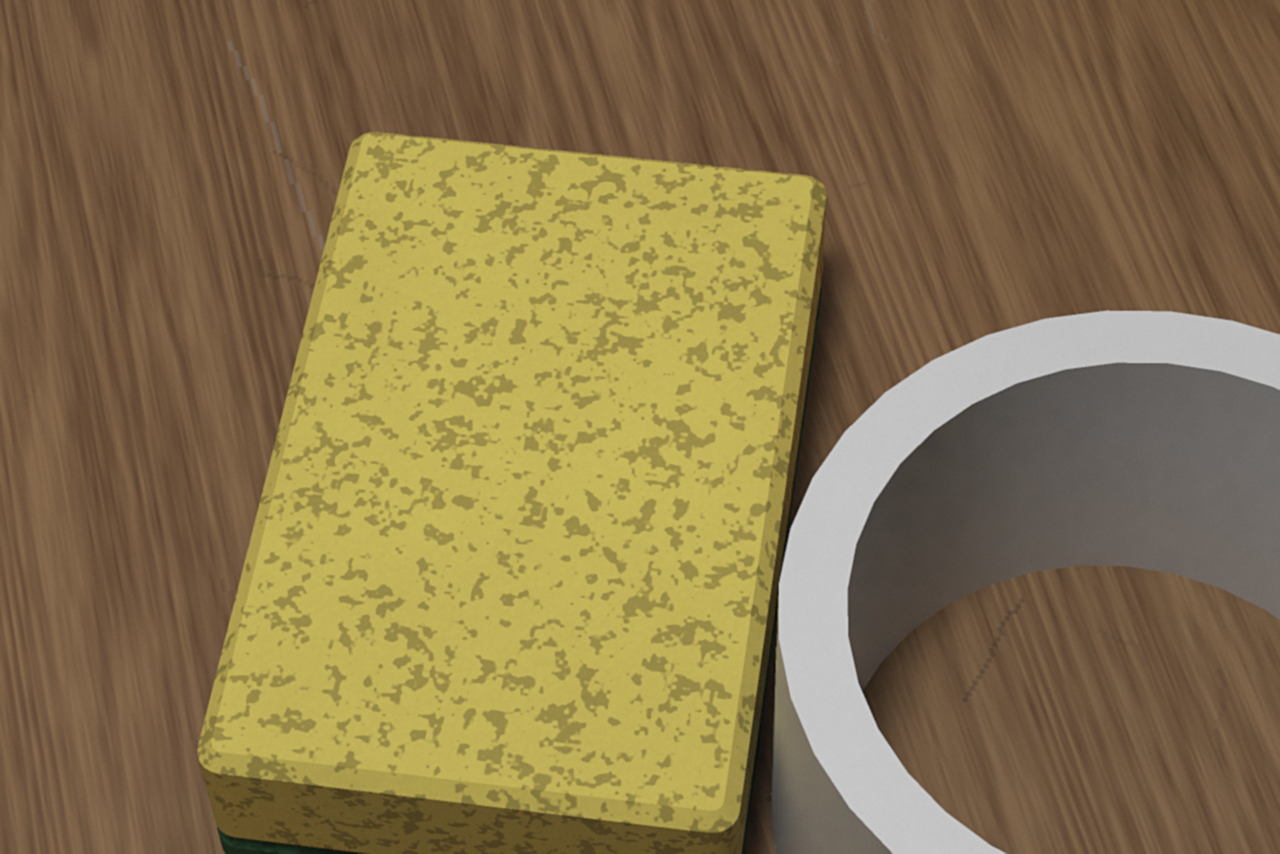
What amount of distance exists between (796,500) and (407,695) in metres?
0.07

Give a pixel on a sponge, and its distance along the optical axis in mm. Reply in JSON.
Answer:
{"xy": [523, 511], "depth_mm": 418}

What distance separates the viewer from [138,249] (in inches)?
18.85

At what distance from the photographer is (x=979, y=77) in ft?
1.63

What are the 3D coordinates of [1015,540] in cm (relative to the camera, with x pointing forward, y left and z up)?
(43.5, -5.1, -1.6)

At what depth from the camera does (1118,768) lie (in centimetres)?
42.5

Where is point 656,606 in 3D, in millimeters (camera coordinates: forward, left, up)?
(409, -2, -23)

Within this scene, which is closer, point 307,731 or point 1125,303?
point 307,731

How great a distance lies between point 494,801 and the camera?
15.56 inches

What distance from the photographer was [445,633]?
1.337 feet

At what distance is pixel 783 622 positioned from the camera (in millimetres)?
383

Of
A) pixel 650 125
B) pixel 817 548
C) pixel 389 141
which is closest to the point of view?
pixel 817 548

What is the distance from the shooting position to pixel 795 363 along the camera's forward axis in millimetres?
432

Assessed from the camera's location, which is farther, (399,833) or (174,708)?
(174,708)

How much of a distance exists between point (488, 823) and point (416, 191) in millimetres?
98

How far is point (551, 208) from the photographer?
44.7cm

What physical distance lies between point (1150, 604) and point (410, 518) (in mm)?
104
